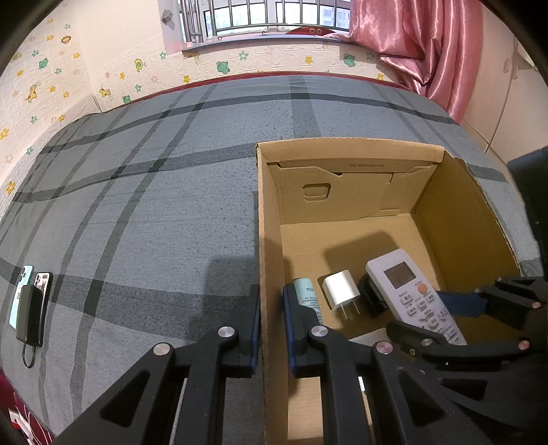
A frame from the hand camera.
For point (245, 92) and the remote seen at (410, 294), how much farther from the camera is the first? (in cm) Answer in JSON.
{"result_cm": 42.2}
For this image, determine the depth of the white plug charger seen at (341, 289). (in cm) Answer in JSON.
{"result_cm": 18.1}
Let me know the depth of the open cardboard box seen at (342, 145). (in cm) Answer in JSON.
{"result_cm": 17.3}
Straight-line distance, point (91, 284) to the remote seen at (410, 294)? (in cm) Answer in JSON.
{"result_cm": 38.1}
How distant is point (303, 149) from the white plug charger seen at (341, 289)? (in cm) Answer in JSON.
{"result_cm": 13.2}
